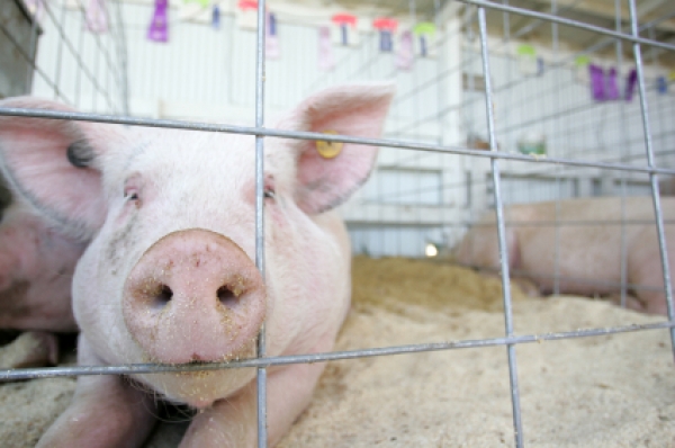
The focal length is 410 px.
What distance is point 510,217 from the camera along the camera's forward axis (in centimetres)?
392

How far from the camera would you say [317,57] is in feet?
18.2

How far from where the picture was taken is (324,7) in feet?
18.8

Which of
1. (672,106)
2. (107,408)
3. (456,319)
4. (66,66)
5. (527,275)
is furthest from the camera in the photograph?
(672,106)

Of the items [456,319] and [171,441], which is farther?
[456,319]

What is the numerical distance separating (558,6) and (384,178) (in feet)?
11.8

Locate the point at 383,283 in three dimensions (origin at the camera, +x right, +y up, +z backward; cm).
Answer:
(37, -48, -332)

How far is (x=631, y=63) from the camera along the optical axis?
7.16 metres

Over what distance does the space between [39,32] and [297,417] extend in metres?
2.08

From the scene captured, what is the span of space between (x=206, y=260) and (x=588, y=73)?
7.24 meters

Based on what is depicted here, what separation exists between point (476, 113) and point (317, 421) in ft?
18.9

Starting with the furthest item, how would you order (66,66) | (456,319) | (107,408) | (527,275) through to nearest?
(66,66), (527,275), (456,319), (107,408)

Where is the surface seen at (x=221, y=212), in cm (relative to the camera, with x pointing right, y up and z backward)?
(-27, 3, -93)

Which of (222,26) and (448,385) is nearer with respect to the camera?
(448,385)

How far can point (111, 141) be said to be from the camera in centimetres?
127

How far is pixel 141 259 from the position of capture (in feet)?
2.20

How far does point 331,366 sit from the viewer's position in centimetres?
160

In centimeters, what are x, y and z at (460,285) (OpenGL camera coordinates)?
(99, -49, -329)

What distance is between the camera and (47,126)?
1.16 m

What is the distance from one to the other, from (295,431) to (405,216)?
165 inches

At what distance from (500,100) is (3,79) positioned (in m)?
6.44

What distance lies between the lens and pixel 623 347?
1651mm
